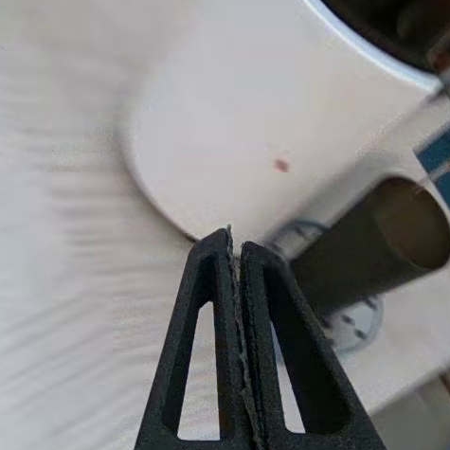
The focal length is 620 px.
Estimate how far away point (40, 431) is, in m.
0.422
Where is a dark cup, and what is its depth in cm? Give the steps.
Location: (389, 243)
Edge pixels: (351, 207), (391, 288)
Size in the image = sqrt((391 - 351)**2 + (288 - 207)**2) = 90 px
True size ~ 6.5 cm
Distance = focal length * true size / size in the image = 620 * 6.5 / 90 = 44.8 cm
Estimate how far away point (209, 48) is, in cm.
42.3
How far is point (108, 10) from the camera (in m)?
0.636
